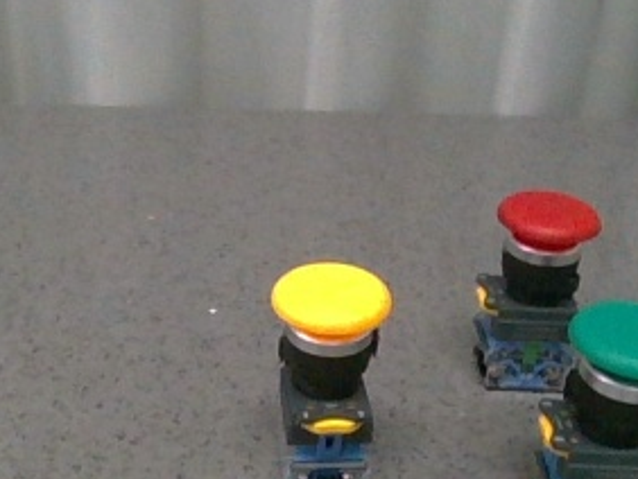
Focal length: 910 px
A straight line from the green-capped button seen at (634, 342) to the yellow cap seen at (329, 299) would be 9.3cm long.
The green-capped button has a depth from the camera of 26.9cm.
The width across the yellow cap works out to 3.9cm.
